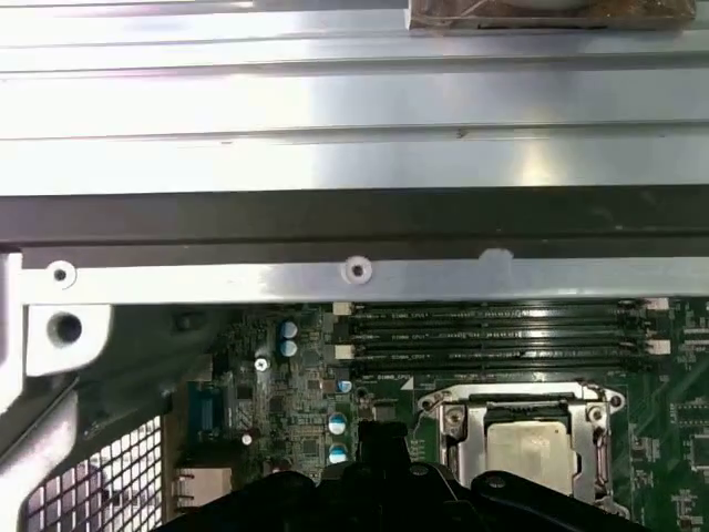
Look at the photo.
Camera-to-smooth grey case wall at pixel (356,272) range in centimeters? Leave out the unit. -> 7
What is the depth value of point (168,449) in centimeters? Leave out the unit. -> 19
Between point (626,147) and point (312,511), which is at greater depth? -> point (626,147)
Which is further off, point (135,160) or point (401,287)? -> point (135,160)
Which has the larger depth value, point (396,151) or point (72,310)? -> point (396,151)
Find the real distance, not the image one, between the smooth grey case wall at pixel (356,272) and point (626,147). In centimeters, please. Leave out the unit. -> 25
